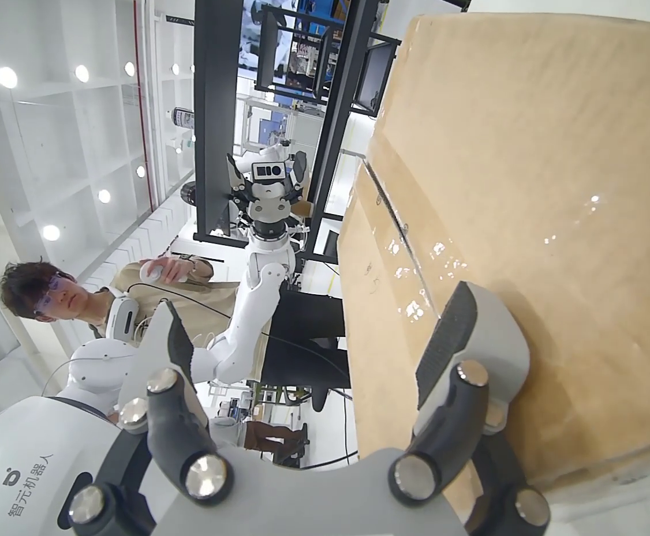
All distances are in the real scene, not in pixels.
point-to-point distance the point at (359, 368)–the point at (466, 411)	169 mm
camera-to-point at (359, 368) distance	227 mm
distance the point at (322, 386) to the point at (225, 340)	420 mm
straight-line distance the point at (518, 289) to the point at (271, 381)	890 mm
nearest pick (the point at (271, 381), the point at (225, 340))	the point at (225, 340)
